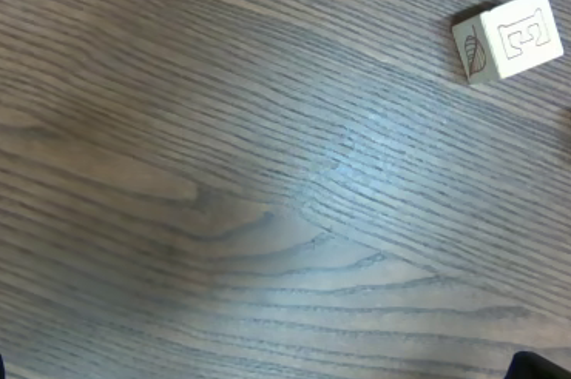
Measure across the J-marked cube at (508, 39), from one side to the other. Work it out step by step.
Real size ≈ 3.0 cm
Edges: (496, 8), (521, 72)
Size in the image = sqrt((521 - 496)^2 + (72 - 8)^2) = 69 px
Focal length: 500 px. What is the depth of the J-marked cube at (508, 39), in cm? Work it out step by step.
Distance = focal length * real size / size in the image = 500 * 3.0 / 69 = 21.7 cm
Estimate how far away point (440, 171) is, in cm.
25.5
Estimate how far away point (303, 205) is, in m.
0.255
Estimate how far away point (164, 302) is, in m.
0.258
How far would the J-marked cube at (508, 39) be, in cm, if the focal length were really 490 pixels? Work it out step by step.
Distance = focal length * real size / size in the image = 490 * 3.0 / 69 = 21.3 cm
